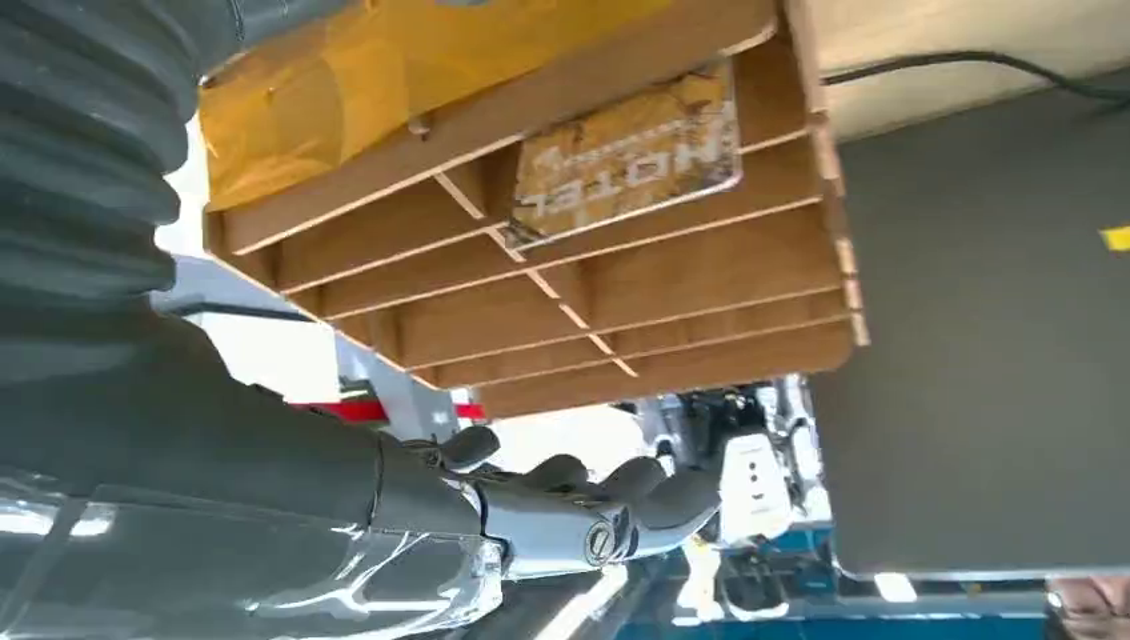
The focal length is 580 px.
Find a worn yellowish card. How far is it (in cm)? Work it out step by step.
Position in the image: (626, 155)
Edges: (515, 187), (736, 120)
Size in pixels = √((736 - 515)² + (187 - 120)²) = 231 px
Actual size ≈ 5.4 cm
Distance from the camera = focal length × actual size / size in pixels = 580 × 5.4 / 231 = 13.6 cm
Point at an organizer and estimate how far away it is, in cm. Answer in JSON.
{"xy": [586, 280], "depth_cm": 24.8}
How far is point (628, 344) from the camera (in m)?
0.261
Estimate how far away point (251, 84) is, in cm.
20.2
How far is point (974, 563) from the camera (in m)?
0.226
